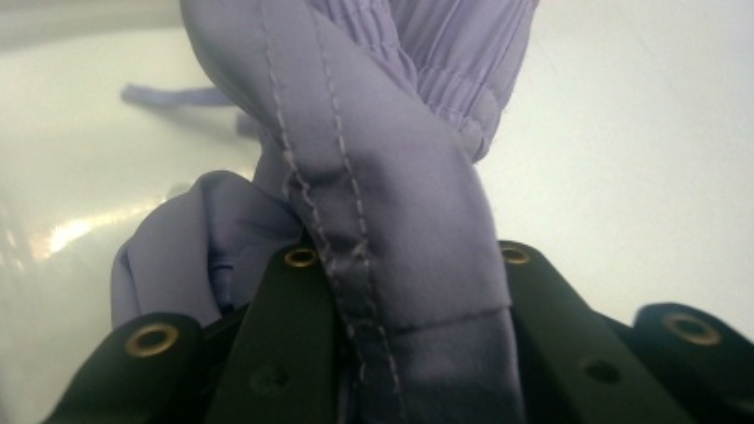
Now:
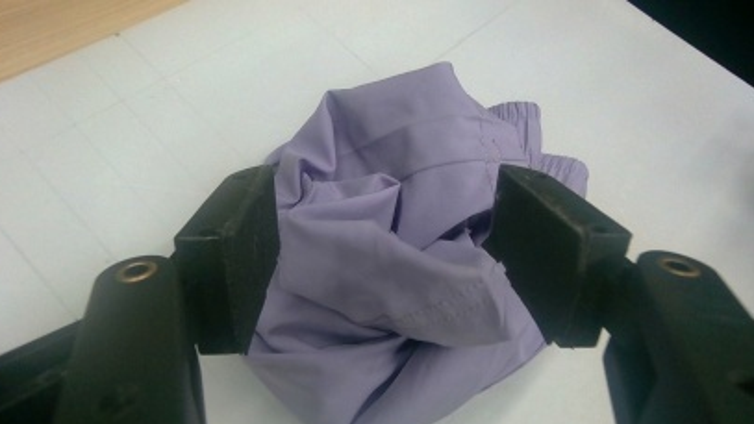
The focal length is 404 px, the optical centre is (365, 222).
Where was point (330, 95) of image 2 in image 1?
out of view
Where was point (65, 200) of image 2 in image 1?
out of view
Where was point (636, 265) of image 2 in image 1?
on the gripper
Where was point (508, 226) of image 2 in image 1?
on the gripper
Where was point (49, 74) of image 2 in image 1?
out of view
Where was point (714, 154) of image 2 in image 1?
out of view
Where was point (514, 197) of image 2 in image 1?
on the gripper
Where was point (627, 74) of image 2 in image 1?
out of view
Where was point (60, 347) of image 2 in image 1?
on the gripper
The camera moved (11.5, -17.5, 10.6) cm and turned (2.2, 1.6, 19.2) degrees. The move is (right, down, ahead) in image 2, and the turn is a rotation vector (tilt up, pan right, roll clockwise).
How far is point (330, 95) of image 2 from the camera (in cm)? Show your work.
Same point in image 1: out of view, so can't triangulate
Depth by eye ≈ 19.0 cm
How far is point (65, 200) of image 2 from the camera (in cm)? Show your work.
Same point in image 1: out of view, so can't triangulate
Depth by eye ≈ 21.9 cm
